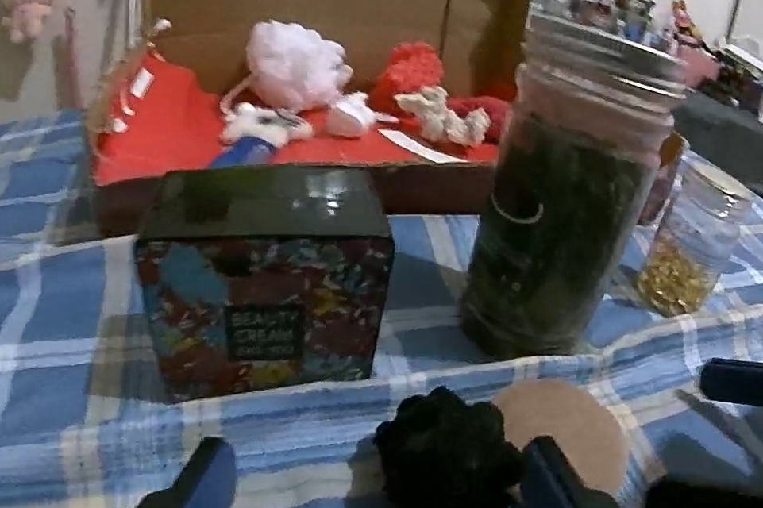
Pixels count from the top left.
How far is the black fuzzy pom-pom at (448,467) to the beauty-cream box at (263,290)?
[1] 4 cm
[2] 3 cm
[3] 7 cm
=> 3
gripper aperture needed for the beauty-cream box?
[1] 2 cm
[2] 7 cm
[3] 5 cm
[4] 3 cm
=> 2
